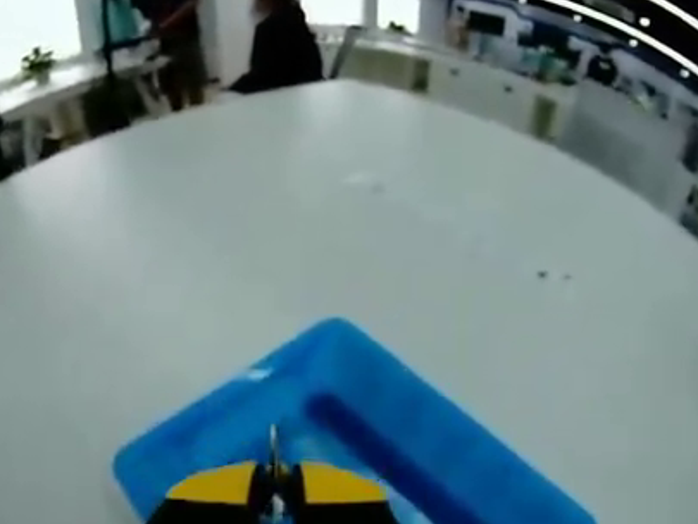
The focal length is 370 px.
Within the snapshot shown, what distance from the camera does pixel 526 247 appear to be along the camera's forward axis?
0.35 metres

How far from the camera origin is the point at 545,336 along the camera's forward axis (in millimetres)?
254

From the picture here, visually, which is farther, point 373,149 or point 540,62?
point 540,62

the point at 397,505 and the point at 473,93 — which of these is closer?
the point at 397,505

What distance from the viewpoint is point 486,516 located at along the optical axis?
0.13m

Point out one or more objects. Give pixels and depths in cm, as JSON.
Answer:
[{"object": "container", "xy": [407, 423], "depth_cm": 15.4}, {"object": "table", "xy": [235, 207], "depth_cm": 34.3}]

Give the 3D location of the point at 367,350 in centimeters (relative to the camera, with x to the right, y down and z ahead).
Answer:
(0.9, 3.9, 15.9)

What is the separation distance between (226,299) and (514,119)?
229.1 centimetres

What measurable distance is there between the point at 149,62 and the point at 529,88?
2214mm

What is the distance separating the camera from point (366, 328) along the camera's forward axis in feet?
0.79

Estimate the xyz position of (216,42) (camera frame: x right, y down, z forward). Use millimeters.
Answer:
(-1231, -2293, 3078)

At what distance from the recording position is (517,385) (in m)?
0.22

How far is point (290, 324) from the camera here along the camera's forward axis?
0.769 ft

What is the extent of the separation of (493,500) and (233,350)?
0.17m

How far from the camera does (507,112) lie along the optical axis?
2.02m

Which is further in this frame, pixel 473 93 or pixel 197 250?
pixel 473 93

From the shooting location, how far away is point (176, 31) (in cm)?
177.6

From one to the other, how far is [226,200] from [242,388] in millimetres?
254
